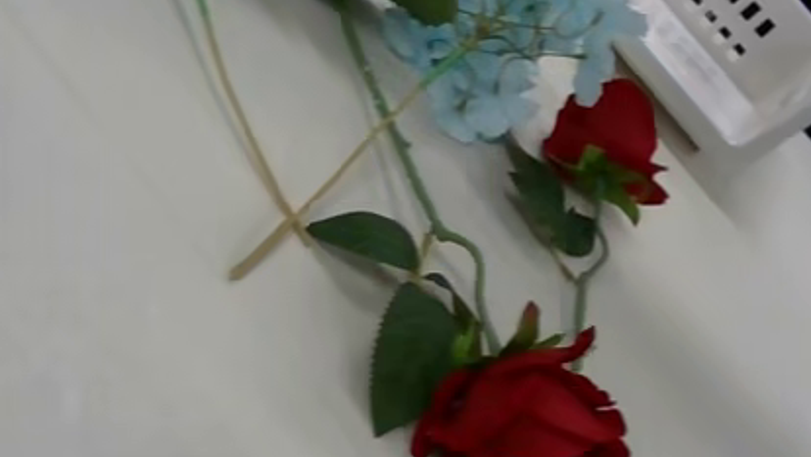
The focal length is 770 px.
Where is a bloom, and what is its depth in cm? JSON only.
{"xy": [620, 138], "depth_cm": 49.7}
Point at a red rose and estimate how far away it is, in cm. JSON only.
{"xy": [524, 434], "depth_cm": 29.3}
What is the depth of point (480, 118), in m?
0.50
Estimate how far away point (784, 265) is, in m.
0.70
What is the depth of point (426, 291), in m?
0.35
